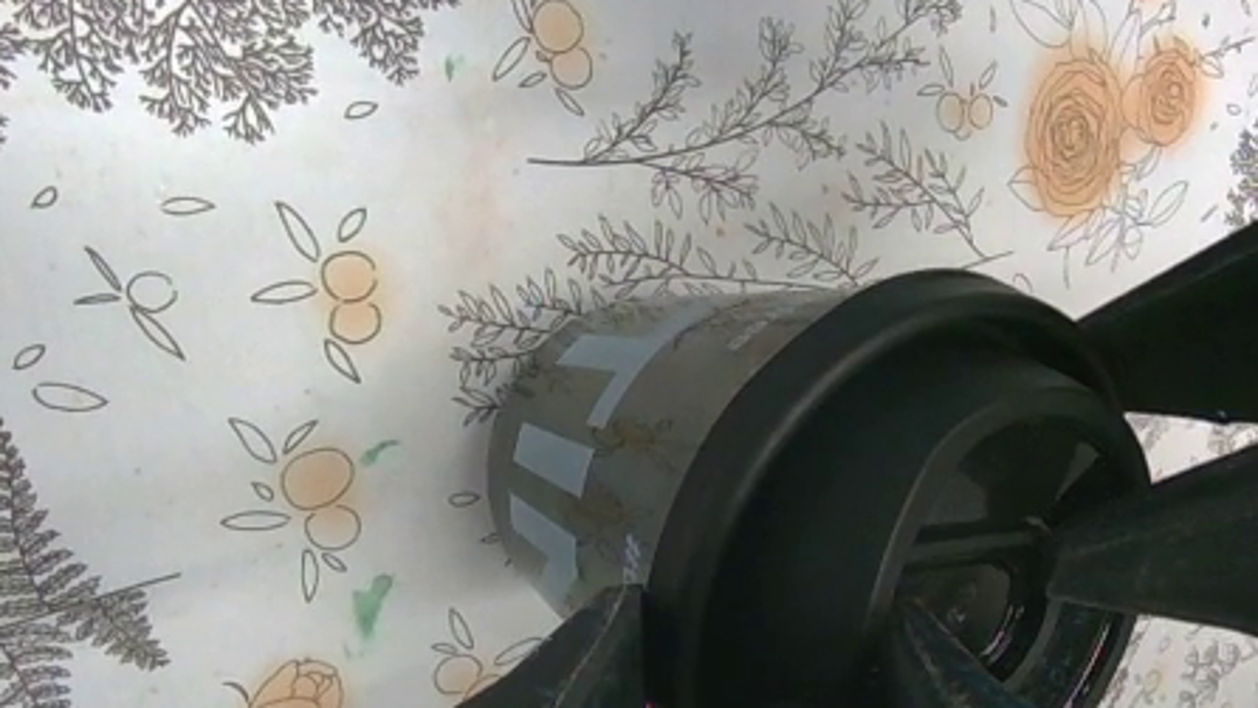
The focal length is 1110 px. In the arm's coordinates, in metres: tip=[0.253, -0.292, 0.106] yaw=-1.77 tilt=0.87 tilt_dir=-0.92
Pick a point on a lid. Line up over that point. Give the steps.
Lid: at (847, 509)
Spot straight below the gripper: (541, 513)
Offset right in the image ≈ 0.000 m
Offset up in the image ≈ 0.019 m
Image right, in the arm's axes = (cos(yaw), sin(yaw)) = (cos(-1.77), sin(-1.77)) = (-0.198, -0.980)
Image up, in the arm's axes = (-sin(yaw), cos(yaw)) = (0.980, -0.198)
Move = offset right · image right + offset up · image up = 0.000 · (-0.198, -0.980) + 0.019 · (0.980, -0.198) = (0.019, -0.004) m
Goal = tip + move = (0.253, -0.292) + (0.019, -0.004) = (0.272, -0.296) m
Length of the move = √(0.019² + (-0.004)²) = 0.019 m
Lined up to begin with (within 0.02 m)? 0.019 < 0.02, so yes
